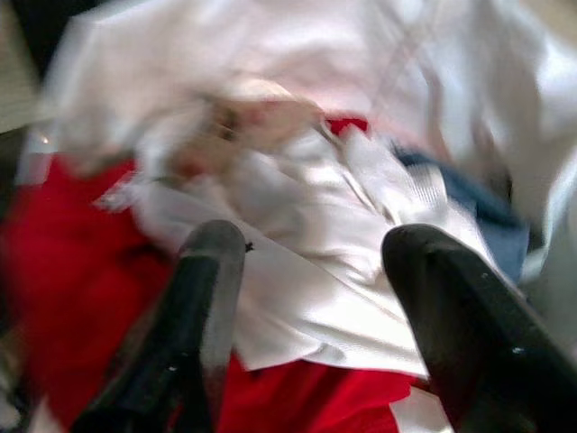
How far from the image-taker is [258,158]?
21.9 centimetres

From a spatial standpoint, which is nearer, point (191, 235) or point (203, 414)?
point (203, 414)

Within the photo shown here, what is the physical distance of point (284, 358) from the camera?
141 millimetres

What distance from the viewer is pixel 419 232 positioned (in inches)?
3.47

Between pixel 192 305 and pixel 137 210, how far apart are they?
15.6 centimetres

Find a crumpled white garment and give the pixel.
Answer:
(306,262)

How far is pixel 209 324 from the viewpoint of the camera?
6.4cm

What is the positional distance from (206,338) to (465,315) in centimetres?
4.6

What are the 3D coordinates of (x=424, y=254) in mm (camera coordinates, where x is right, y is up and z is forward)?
(30, -9, 80)

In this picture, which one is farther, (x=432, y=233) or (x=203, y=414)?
(x=432, y=233)

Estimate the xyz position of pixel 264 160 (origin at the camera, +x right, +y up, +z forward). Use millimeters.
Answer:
(-14, 31, 217)

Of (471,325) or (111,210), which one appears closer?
(471,325)

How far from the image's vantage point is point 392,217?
0.614 ft

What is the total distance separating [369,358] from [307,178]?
9.8 cm

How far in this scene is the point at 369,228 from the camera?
170 mm

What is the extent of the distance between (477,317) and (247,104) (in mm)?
229

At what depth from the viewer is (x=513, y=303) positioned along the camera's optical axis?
0.064 metres

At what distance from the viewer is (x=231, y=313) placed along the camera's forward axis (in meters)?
0.080
